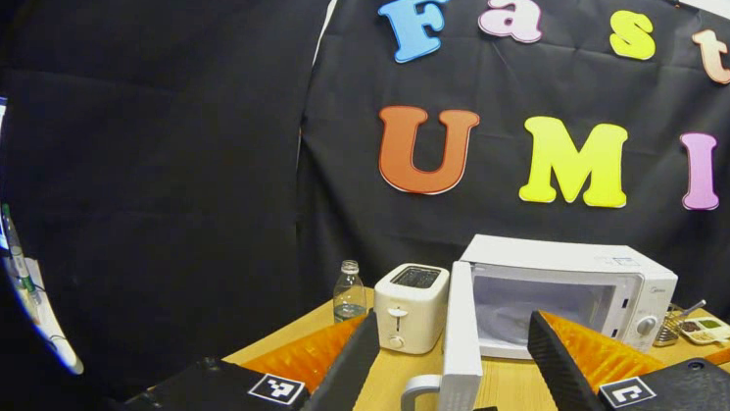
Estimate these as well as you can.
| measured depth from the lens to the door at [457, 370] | 191 millimeters |
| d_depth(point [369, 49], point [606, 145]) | 233 millimeters |
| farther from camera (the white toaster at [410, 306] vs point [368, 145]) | point [368, 145] |
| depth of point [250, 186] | 863 millimeters |
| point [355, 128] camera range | 936 millimeters |
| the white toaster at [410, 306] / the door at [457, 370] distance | 329 millimeters |
